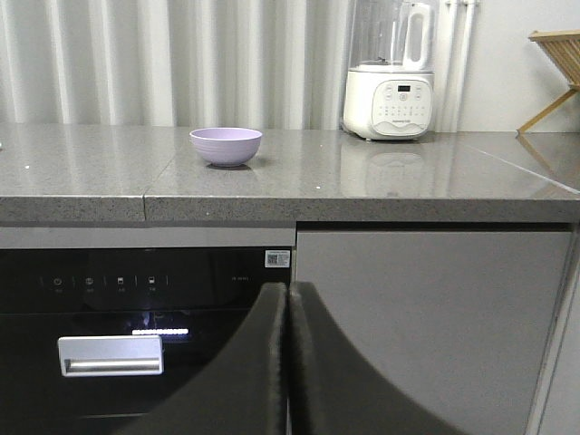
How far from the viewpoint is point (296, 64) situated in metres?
1.243

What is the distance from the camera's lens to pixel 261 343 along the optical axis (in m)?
0.086

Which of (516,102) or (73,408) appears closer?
(73,408)

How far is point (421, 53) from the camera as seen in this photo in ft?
3.652

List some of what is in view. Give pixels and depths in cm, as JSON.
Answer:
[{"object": "bowl", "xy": [225, 146], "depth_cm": 79.9}, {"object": "white blender", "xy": [391, 74], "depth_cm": 107.9}, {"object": "wooden rack", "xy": [557, 62], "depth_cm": 119.2}]

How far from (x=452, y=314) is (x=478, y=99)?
0.740 meters

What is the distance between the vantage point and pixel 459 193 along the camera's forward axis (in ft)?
2.413

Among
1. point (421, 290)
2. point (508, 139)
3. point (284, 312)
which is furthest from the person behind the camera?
point (508, 139)

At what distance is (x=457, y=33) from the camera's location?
123.8 centimetres

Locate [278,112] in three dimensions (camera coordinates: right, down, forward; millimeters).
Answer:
(-33, -262, 1298)

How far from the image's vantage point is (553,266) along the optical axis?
78.9 cm

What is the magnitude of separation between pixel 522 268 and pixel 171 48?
3.246 feet

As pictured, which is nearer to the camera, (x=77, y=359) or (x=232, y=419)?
(x=232, y=419)

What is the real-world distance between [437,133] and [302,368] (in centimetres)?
129.9

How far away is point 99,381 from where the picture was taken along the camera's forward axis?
776mm

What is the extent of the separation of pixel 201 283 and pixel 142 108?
74.8cm

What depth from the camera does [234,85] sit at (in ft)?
4.161

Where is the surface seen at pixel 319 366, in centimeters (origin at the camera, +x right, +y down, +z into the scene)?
(0.4, 2.4, 6.5)
